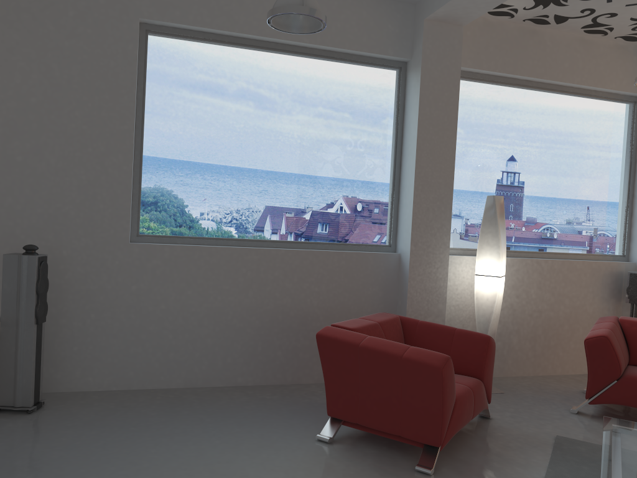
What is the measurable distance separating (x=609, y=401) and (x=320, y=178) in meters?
3.01

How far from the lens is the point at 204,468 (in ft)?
10.4

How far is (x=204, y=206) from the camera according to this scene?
4.75 metres

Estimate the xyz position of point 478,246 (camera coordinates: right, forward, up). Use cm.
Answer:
(145, 501, -7)

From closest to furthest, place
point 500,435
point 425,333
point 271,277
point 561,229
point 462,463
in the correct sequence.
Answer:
point 462,463, point 500,435, point 425,333, point 271,277, point 561,229

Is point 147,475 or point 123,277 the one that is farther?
point 123,277

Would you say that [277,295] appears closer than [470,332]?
No

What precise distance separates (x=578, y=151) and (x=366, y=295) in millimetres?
2834

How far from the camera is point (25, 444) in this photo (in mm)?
3380

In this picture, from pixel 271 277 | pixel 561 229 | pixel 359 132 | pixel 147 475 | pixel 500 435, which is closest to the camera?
pixel 147 475

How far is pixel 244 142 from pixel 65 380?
7.98 feet

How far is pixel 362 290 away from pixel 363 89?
1865mm

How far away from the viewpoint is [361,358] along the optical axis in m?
3.58

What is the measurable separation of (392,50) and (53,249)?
3369 millimetres

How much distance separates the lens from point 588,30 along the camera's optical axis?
216 inches

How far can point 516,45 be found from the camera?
17.8ft

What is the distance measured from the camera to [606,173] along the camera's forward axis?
19.6 ft

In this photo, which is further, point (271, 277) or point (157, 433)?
point (271, 277)

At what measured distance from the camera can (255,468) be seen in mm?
3225

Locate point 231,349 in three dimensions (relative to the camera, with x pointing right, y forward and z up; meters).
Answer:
(-0.75, 4.74, -0.95)

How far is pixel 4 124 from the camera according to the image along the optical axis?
4.16 metres

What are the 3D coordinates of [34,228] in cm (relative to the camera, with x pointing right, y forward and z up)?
(-219, 426, 8)

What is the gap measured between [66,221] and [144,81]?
1.30 meters
